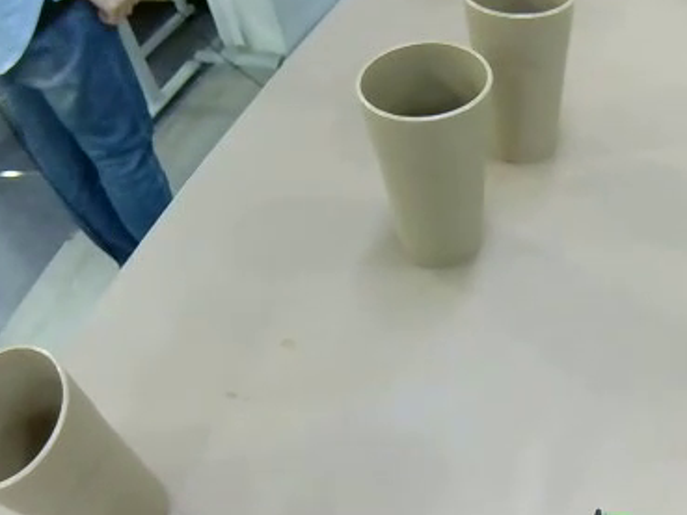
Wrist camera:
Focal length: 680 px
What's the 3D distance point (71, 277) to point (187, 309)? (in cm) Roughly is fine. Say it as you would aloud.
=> one hundred forty-eight centimetres
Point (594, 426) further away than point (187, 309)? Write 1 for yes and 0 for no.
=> 0
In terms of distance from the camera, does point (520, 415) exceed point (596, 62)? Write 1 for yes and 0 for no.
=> 0
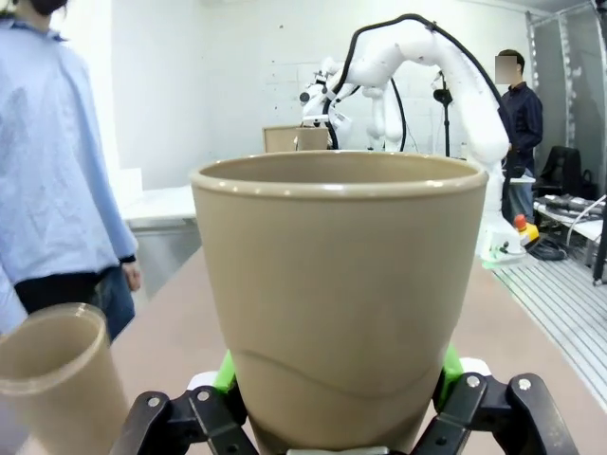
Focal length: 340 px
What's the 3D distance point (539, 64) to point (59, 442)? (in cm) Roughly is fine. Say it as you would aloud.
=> four hundred eighty centimetres
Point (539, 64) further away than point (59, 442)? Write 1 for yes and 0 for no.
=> 1
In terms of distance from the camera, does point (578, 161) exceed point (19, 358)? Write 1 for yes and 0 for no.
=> 1
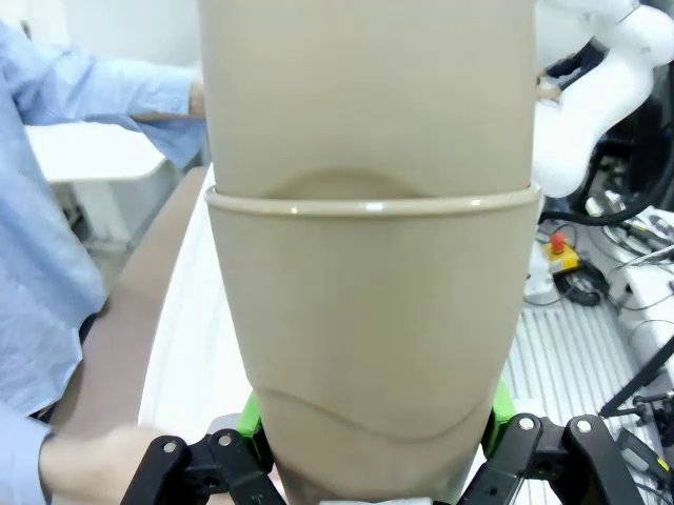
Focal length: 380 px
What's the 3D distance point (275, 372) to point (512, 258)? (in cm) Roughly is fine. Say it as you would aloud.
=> five centimetres
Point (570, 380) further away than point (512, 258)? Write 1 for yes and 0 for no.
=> 1
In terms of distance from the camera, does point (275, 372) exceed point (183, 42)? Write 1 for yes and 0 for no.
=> 0
